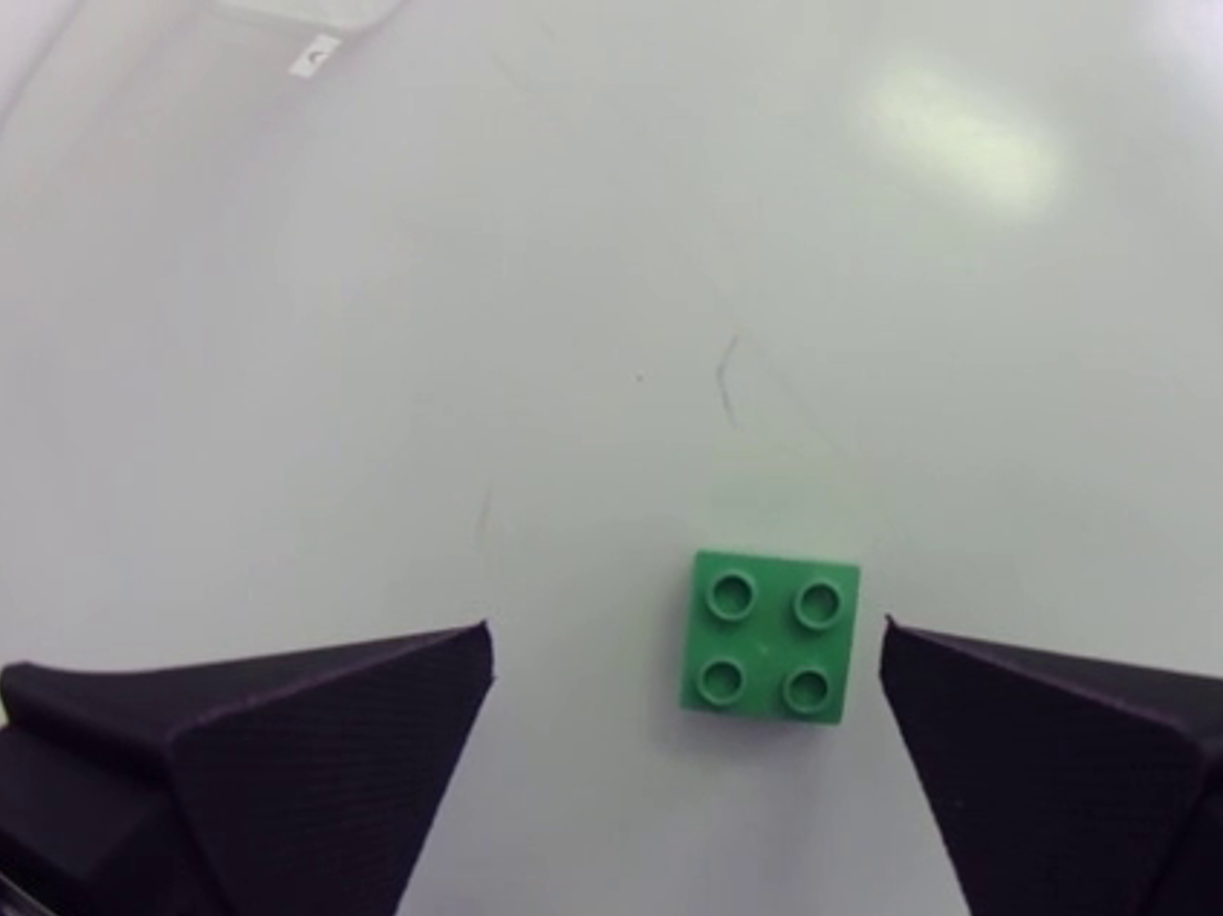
Not the length, the width: how wide is the green brick in centimeters? A rough figure will do. Leave out the unit.
3
So how far away from us is the green brick in this picture in centimeters? A rough figure will do. Leave out the unit.
12
